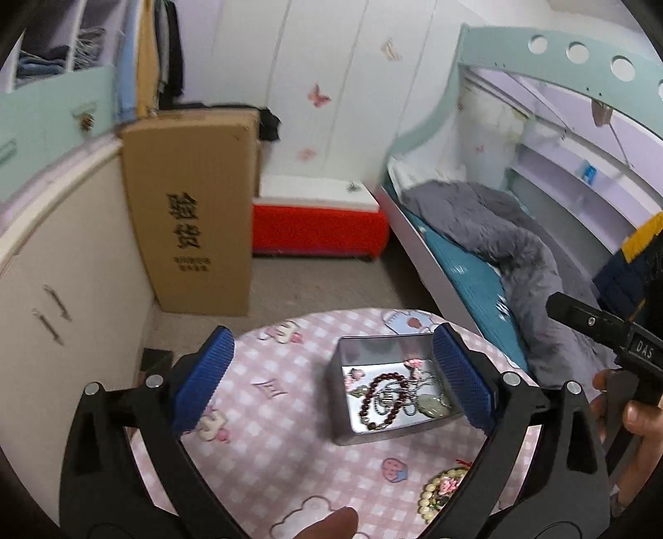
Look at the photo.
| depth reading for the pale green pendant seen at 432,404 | 9.6 in. |
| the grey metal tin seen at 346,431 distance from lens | 6.8 in. |
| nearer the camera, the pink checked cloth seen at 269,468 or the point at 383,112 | The pink checked cloth seen at 269,468. |
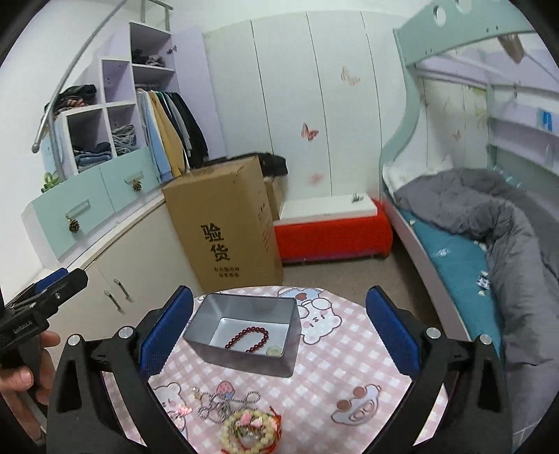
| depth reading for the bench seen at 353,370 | 9.0 in. |
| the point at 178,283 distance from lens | 41.5 in. |
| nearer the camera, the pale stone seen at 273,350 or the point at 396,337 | The point at 396,337. |
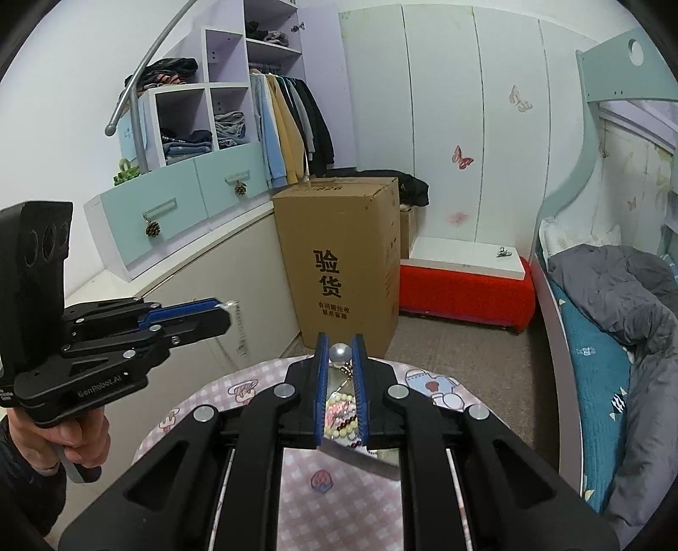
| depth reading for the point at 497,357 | 44.9 in. |
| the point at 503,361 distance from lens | 43.7 in. |
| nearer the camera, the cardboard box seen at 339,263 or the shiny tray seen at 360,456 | The shiny tray. |
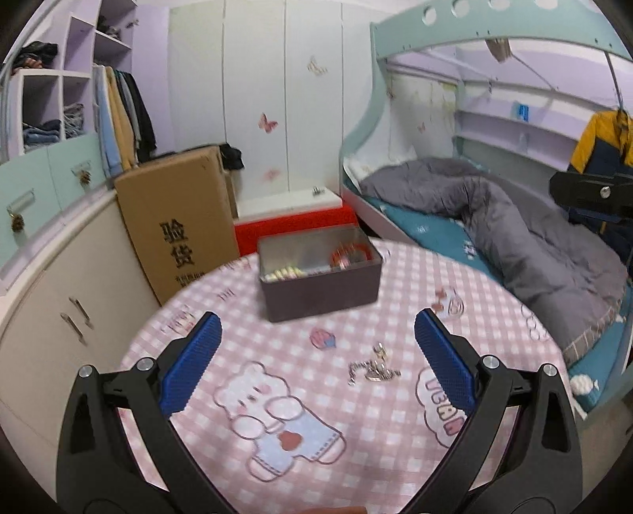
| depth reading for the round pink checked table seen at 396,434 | 6.3 in. |
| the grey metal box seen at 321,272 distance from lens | 10.3 in. |
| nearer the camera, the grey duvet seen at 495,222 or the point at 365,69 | The grey duvet seen at 495,222. |
